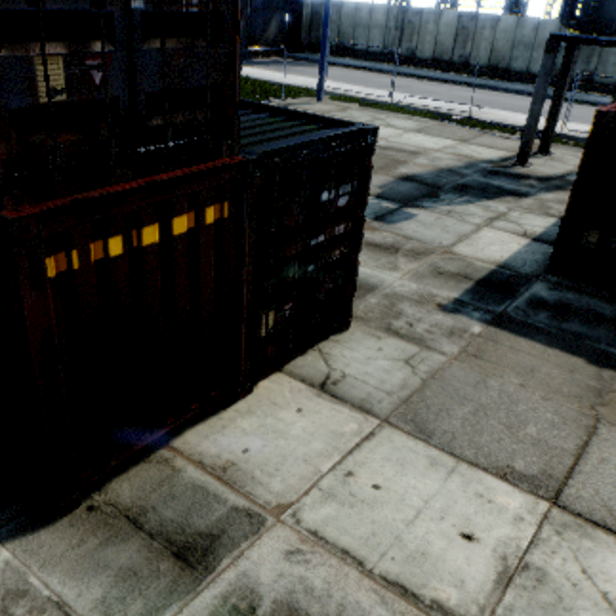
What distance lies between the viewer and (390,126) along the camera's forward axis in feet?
77.6

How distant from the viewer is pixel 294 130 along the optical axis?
8057 mm

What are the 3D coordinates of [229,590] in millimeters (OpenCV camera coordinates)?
(-692, 2471, 5143)

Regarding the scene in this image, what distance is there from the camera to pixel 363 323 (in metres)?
9.69

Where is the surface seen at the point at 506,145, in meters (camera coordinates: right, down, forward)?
(6.85, -5.58, 22.13)

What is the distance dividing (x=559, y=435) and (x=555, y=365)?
174cm

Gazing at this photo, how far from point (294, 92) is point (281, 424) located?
24.4 meters

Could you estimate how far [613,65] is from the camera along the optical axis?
35099 millimetres

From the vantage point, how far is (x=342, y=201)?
8.15 meters

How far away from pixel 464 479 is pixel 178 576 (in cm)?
325

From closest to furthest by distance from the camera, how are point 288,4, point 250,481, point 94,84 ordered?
point 94,84, point 250,481, point 288,4

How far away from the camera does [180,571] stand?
5.26 meters

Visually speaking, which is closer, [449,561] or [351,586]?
[351,586]

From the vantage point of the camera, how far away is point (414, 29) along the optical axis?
40694 mm

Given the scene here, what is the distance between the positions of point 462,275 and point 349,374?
14.2 ft

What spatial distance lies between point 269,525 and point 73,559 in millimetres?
1835

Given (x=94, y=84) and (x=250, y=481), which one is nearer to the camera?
(x=94, y=84)

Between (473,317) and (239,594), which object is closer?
(239,594)

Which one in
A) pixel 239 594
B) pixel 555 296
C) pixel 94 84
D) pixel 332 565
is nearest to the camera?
pixel 94 84

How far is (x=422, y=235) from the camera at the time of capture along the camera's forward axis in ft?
44.1

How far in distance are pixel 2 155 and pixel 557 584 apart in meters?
5.87

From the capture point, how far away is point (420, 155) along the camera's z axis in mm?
19939

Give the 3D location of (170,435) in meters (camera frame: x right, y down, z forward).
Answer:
(-1.60, 1.49, 6.87)
